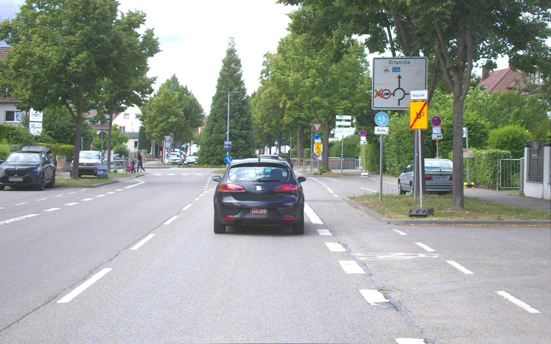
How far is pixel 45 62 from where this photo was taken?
46.7 meters

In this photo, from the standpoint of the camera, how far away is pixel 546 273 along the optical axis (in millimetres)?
12900

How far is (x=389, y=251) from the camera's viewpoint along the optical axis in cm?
1566

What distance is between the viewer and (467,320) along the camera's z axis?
913 centimetres

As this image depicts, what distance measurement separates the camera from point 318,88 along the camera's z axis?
64207mm

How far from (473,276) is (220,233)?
6.92m

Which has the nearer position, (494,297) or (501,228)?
(494,297)

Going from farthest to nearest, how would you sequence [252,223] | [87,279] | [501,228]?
[501,228]
[252,223]
[87,279]

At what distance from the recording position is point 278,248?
16088mm

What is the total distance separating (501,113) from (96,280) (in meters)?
48.6

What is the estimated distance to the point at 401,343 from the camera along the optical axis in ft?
26.0

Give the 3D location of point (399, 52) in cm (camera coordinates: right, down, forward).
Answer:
(394, -363, 3092)

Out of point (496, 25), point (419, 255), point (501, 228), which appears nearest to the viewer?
point (419, 255)

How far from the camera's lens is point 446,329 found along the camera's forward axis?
28.7 ft

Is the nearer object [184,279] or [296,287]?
[296,287]

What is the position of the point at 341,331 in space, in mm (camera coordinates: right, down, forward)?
(586, 1400, 8509)

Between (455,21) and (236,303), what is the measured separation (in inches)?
604

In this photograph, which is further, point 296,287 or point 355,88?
point 355,88

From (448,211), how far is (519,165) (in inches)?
576

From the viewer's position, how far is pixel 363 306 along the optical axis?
32.7 feet

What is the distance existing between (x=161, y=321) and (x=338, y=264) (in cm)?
529

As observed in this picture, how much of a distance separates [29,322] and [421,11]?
1844 centimetres

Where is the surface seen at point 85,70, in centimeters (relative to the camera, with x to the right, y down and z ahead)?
(-898, -466, 4703)
